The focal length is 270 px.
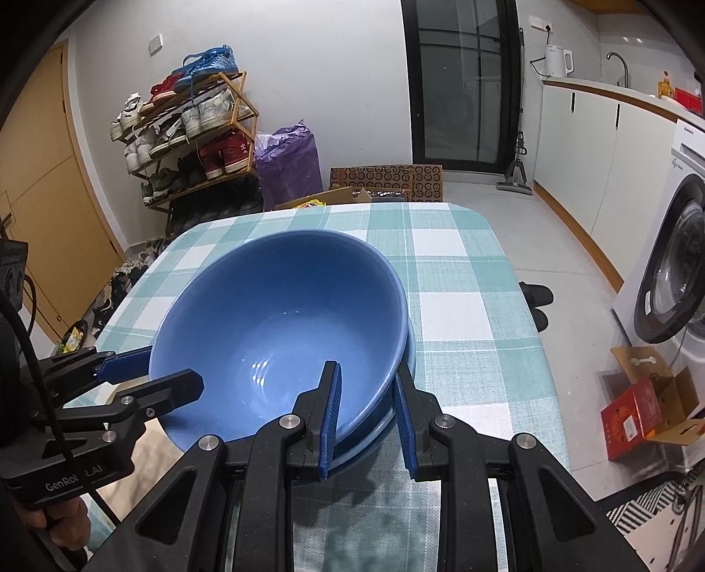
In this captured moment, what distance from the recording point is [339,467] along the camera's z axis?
10.9cm

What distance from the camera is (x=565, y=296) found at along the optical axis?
0.867 metres

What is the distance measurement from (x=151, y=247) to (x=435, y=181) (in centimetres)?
165.9

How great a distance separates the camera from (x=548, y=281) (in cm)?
93.5

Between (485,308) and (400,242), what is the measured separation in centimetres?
17.1

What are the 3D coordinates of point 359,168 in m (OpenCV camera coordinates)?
(-0.024, -0.591, 1.071)

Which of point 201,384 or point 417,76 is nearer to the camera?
point 201,384

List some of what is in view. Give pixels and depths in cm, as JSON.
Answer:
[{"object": "table", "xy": [463, 317], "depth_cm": 28.8}]

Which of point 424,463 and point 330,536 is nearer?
point 424,463

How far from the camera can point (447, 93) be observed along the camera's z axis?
1.270 metres

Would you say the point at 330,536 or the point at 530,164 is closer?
the point at 330,536

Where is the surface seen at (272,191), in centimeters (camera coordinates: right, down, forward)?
(-34.0, -41.8, 89.5)

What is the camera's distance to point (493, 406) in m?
0.211

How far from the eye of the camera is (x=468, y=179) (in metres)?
1.659

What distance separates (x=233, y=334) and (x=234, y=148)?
3.201 ft

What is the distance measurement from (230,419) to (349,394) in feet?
0.291

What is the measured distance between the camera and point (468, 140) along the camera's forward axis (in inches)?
58.50

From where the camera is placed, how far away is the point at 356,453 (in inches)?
4.25
